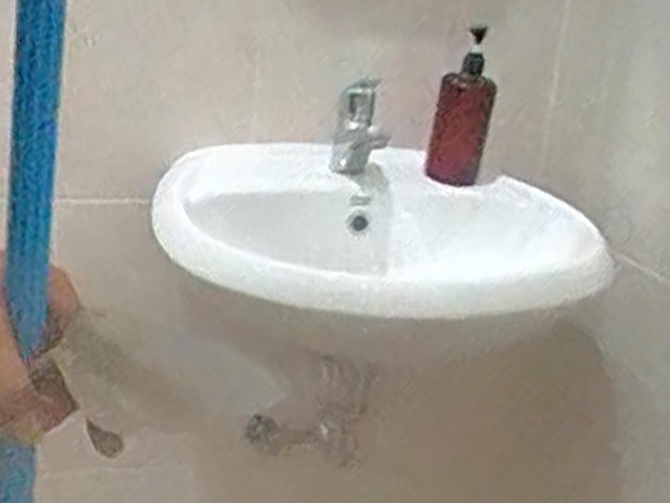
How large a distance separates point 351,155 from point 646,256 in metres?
0.379

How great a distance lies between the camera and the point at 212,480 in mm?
1268

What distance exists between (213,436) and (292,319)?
0.235 metres

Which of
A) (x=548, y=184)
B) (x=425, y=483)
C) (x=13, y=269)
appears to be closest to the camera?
(x=13, y=269)

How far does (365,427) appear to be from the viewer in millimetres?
1067

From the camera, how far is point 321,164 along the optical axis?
1125 mm

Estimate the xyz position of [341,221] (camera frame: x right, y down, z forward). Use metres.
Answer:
(0.008, -0.037, 1.096)

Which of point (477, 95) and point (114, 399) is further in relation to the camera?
point (477, 95)

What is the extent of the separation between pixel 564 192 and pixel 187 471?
66.1 cm

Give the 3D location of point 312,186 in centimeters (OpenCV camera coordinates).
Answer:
(-2.9, -8.3, 113.4)

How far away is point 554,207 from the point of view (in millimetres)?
1114

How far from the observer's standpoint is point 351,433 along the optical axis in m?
1.083

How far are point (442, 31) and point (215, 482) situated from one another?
695mm

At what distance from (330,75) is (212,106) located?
0.180 metres

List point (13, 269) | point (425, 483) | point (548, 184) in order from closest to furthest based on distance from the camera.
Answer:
point (13, 269), point (425, 483), point (548, 184)

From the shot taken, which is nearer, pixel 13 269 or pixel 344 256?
pixel 13 269

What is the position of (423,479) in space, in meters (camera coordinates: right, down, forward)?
(0.104, 0.266, 1.043)

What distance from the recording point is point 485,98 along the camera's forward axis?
3.697 feet

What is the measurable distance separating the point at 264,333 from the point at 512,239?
0.360m

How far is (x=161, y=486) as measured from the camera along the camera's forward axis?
1291 mm

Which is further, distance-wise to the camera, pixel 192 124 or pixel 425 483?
pixel 192 124

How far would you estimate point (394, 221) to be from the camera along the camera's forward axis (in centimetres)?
108.3

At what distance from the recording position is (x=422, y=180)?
1.154 metres
